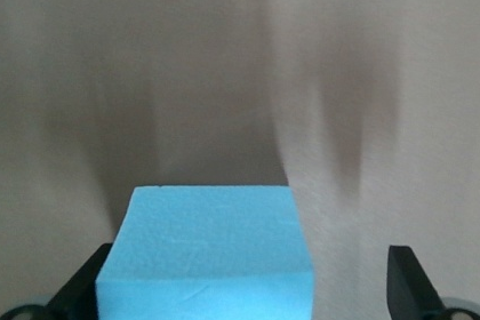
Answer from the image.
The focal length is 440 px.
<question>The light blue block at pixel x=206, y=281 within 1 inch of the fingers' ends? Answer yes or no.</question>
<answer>no</answer>
